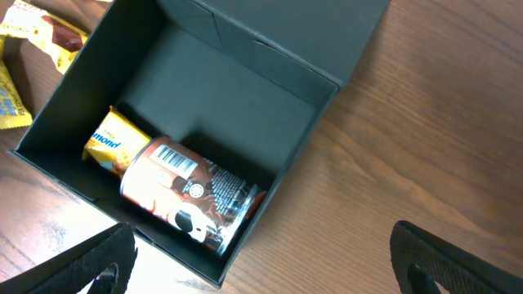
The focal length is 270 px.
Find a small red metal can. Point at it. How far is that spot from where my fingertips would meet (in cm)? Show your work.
Where the fingertips would meet: at (258, 242), depth ≈ 9.5 cm
Small red metal can: at (176, 184), depth ≈ 21.3 cm
Forward = object depth - fingertip depth = 21.3 - 9.5 = 11.8 cm
Right of the fingertips ≈ -6.6 cm
Down from the fingertips ≈ -0.4 cm
Straight-line distance = sqrt(forward^2 + right^2 + down^2) = sqrt(11.8^2 + (-6.6)^2 + (-0.4)^2) = 13.5 cm
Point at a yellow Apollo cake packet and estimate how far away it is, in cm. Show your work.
Position in the image: (117, 142)
Edge pixels: (99, 163), (131, 123)
Span in pixels = sqrt((131 - 99)^2 + (163 - 123)^2) = 51 px
Physical span ≈ 4.9 cm
Distance = focal length * physical span / span in pixels = 270 * 4.9 / 51 = 25.9 cm
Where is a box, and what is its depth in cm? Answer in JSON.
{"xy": [222, 72], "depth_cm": 28.8}
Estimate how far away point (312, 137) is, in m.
0.283
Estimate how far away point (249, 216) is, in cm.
21.5
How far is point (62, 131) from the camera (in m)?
0.240
